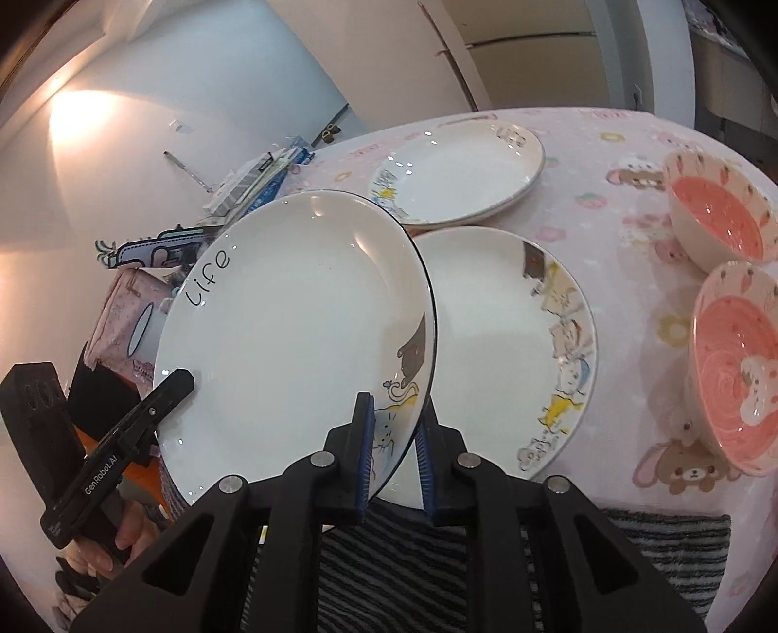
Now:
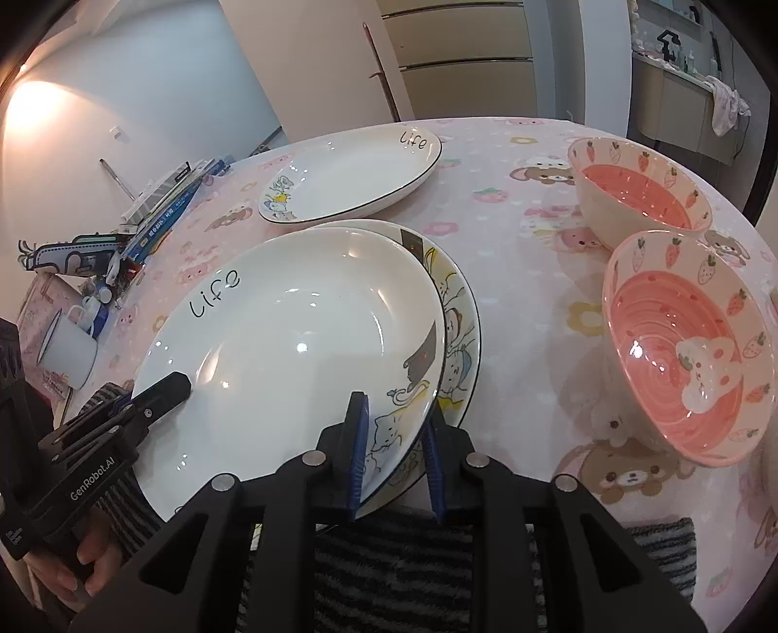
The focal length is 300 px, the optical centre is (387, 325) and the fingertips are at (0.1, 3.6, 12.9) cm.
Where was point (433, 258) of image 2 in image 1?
[555, 273]
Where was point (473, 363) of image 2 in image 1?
[591, 371]
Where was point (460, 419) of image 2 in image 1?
[579, 418]
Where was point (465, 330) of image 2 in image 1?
[584, 342]
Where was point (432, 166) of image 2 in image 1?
[539, 169]
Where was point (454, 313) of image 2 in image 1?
[573, 325]
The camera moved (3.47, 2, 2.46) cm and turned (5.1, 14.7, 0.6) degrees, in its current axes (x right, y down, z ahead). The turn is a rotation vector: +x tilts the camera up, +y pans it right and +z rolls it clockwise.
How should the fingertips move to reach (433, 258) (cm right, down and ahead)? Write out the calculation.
Same point in image 1: (555, 273)
Lens distortion: too large to triangulate
Depth by eye ≈ 17.2 cm
Right of the camera = (x − centre x) × depth ÷ focal length = (433 − 387) × 17.2 ÷ 300 = 2.6 cm
Down from the camera = (y − centre y) × depth ÷ focal length = (258 − 325) × 17.2 ÷ 300 = -3.8 cm
Offset = (right, down, depth) − fingertips = (2.6, -3.8, 17.2) − (0.1, 3.6, 12.9) = (2.5, -7.4, 4.3) cm
Between the fingers? no
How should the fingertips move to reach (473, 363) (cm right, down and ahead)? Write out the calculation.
Same point in image 1: (591, 371)
Lens distortion: too large to triangulate
Depth by eye ≈ 12.8 cm
Right of the camera ≈ 3.8 cm
Down from the camera ≈ 1.7 cm
Offset = (right, down, depth) − fingertips = (3.8, 1.7, 12.8) − (0.1, 3.6, 12.9) = (3.7, -1.9, -0.1) cm
Between the fingers? no
